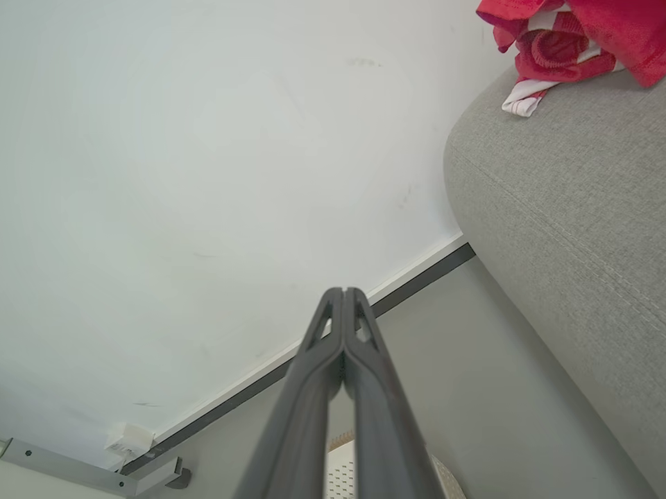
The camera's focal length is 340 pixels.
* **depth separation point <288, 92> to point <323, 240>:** 5.4 inches
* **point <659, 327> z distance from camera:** 6.2 inches
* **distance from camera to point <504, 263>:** 12.6 inches
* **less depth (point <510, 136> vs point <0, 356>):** Point <510, 136>
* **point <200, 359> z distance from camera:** 31.4 inches
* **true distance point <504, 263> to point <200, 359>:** 28.4 inches
